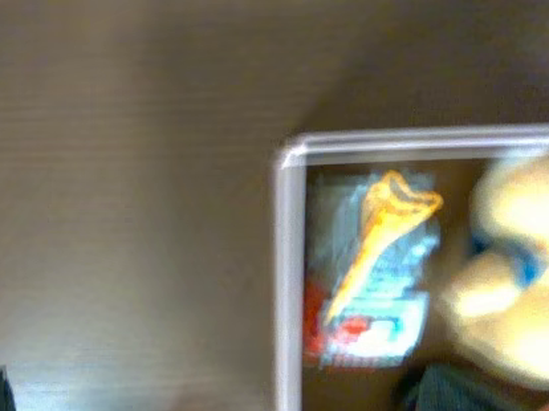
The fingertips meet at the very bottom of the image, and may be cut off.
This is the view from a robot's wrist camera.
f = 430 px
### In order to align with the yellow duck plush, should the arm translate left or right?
right

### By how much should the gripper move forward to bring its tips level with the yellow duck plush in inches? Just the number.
3.7

